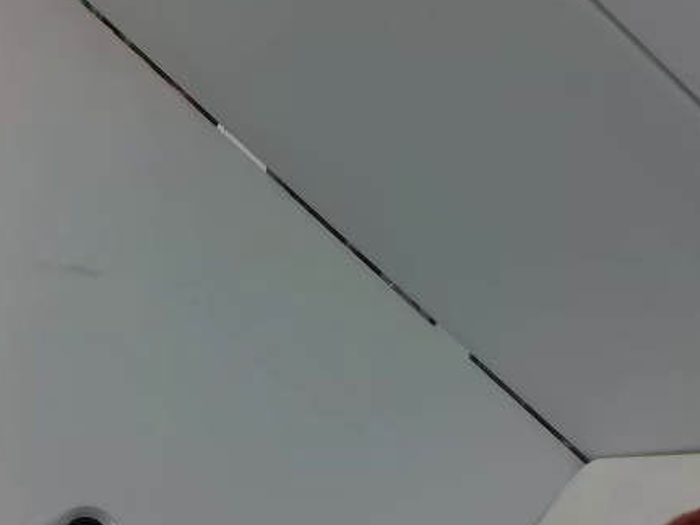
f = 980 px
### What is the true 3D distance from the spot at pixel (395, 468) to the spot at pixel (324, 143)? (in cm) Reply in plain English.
The real-world distance between the spot at pixel (395, 468) and the spot at pixel (324, 143) is approximately 27.4 centimetres.

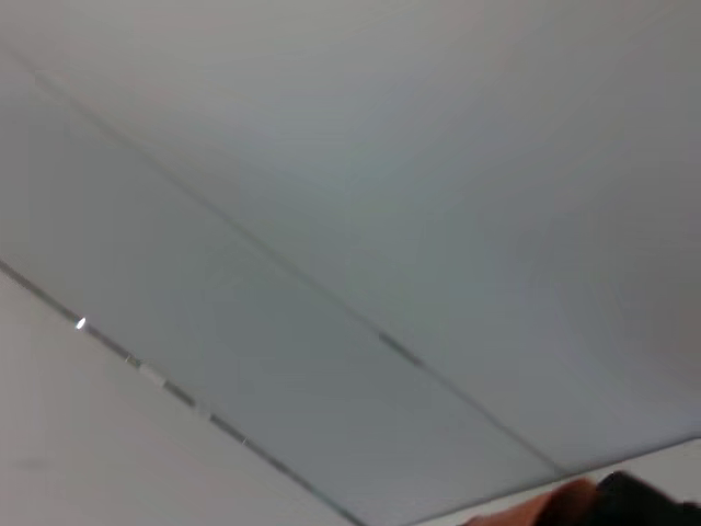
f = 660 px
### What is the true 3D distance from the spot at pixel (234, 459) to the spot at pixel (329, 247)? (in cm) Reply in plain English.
The real-world distance between the spot at pixel (234, 459) and the spot at pixel (329, 247) is approximately 45.1 centimetres.

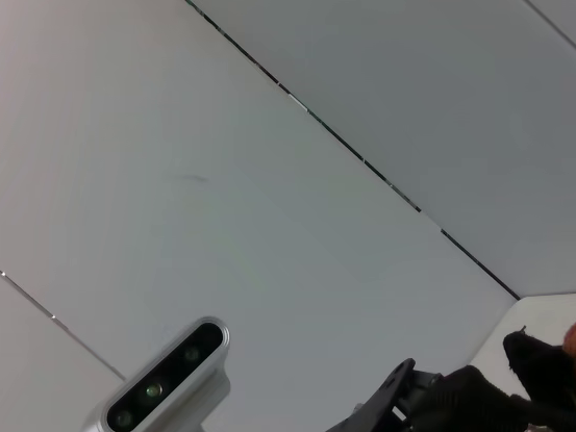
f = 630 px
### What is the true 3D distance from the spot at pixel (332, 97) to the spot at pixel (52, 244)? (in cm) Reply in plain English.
The real-world distance between the spot at pixel (332, 97) and the spot at pixel (52, 244) is approximately 37.2 centimetres.

